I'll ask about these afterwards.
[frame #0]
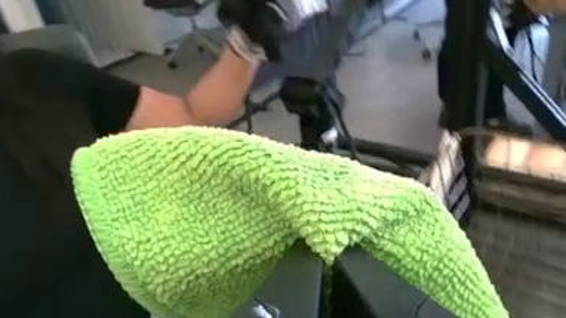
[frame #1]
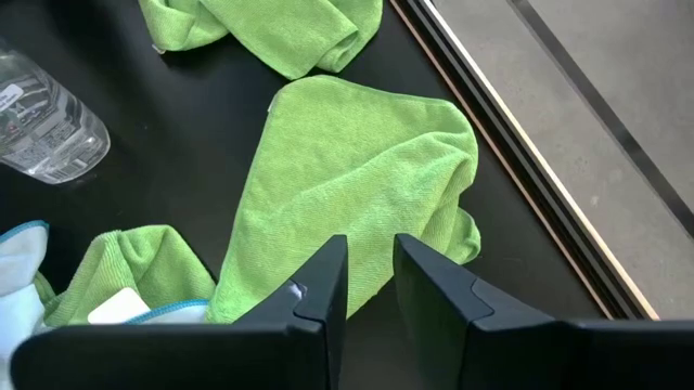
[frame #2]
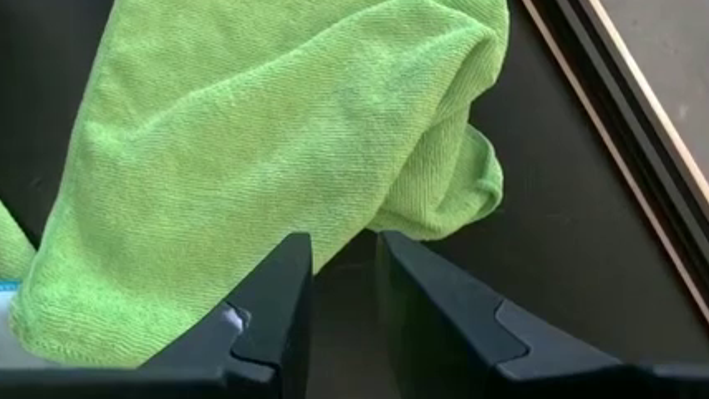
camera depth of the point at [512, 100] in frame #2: 32.9 cm
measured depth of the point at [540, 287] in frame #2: 31.8 cm
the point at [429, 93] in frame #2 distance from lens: 26.4 cm
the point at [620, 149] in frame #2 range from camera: 33.1 cm
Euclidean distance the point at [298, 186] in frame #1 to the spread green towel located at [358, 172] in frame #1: 6.0 cm
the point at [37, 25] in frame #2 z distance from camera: 27.8 cm
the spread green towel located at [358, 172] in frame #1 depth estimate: 33.6 cm
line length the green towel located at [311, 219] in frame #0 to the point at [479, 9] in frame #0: 51.6 cm
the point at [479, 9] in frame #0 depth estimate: 53.3 cm
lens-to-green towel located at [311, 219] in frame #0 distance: 9.6 cm
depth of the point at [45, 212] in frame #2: 26.7 cm
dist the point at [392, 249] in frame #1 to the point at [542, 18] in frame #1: 173.9 cm
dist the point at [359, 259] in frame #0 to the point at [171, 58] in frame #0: 427.0 cm
